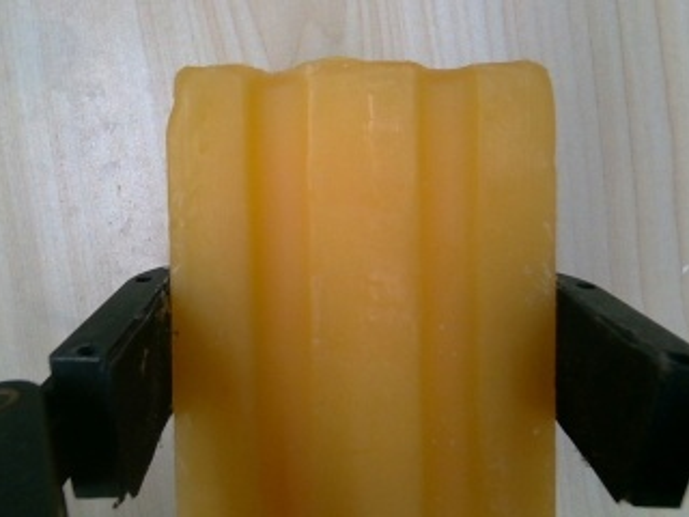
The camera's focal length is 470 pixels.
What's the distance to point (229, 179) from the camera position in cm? 7.3
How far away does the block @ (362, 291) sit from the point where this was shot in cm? 7.3
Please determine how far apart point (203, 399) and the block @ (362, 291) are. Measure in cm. 3.2
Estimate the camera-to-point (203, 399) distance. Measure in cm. 7.6
